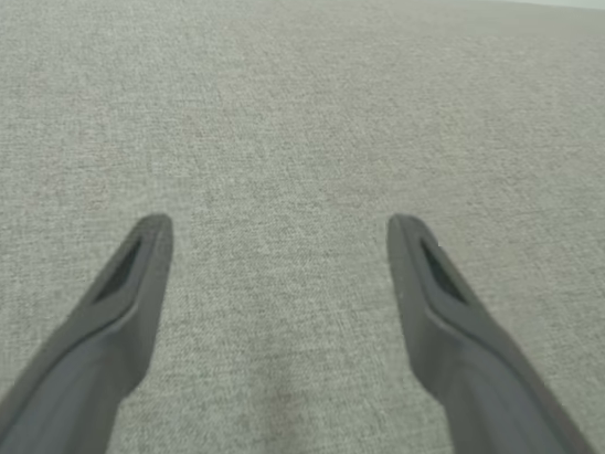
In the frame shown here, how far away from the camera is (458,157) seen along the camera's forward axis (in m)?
0.23

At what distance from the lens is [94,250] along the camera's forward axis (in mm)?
157

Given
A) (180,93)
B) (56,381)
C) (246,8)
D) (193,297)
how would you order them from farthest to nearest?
1. (246,8)
2. (180,93)
3. (193,297)
4. (56,381)

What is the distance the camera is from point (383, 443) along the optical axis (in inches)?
5.59

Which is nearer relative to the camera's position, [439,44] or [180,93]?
[180,93]

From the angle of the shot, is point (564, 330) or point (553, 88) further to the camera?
point (553, 88)

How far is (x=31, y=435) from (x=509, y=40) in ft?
1.15

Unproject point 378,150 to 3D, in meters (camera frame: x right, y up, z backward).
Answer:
(0.031, 0.032, -0.223)

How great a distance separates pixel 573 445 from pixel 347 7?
301 mm

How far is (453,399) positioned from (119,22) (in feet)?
0.80

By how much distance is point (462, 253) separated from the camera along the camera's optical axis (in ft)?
0.64

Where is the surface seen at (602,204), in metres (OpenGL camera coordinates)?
(0.126, 0.010, -0.233)

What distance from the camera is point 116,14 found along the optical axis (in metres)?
0.26

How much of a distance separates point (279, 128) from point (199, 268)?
0.266 ft

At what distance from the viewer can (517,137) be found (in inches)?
10.04

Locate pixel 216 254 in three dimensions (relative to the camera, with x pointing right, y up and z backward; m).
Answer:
(-0.027, -0.008, -0.167)

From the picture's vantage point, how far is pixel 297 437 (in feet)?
0.45

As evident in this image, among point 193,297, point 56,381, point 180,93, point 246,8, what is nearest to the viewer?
point 56,381

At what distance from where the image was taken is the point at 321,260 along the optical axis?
0.18 m

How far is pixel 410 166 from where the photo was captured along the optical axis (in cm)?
22.1

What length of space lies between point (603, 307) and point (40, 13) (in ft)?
0.89

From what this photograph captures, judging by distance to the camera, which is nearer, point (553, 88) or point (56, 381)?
point (56, 381)

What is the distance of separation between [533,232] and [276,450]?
0.13m
